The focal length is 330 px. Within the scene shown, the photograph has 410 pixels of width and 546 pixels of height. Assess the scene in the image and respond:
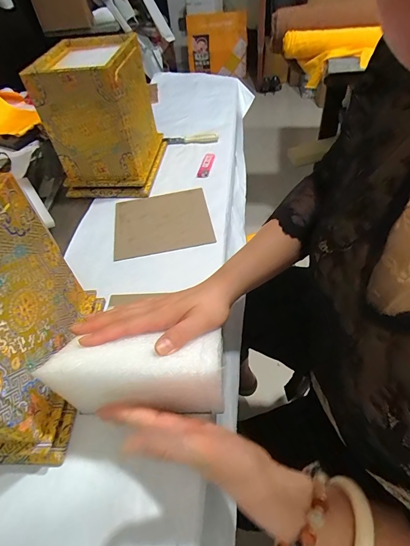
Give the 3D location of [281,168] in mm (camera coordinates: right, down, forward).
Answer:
(476, -649, 2016)

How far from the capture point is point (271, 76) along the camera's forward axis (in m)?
2.459

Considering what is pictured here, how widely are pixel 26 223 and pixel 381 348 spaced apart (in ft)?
1.087

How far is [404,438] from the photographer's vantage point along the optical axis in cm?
23.0

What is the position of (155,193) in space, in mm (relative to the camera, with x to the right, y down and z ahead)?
(-96, -155, 631)

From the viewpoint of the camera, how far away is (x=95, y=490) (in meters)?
0.316

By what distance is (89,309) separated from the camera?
1.407ft

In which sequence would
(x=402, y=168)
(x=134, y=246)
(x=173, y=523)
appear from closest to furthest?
(x=402, y=168) < (x=173, y=523) < (x=134, y=246)

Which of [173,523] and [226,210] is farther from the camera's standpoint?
[226,210]

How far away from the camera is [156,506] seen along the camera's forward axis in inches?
11.95

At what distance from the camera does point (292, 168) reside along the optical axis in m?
2.027

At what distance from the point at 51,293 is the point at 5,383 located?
0.104 meters

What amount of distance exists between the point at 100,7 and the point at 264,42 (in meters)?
1.606

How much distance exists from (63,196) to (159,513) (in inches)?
22.37

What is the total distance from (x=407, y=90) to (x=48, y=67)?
0.567 meters

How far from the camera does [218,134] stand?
741 mm

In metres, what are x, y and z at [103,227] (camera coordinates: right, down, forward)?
(-0.185, -0.084, 0.594)

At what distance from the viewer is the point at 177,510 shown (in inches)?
11.91

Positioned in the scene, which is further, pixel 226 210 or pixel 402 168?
pixel 226 210

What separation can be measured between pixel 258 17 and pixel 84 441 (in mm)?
2843

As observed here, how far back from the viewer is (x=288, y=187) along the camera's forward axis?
80.17 inches

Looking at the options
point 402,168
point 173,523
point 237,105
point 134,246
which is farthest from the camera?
point 237,105
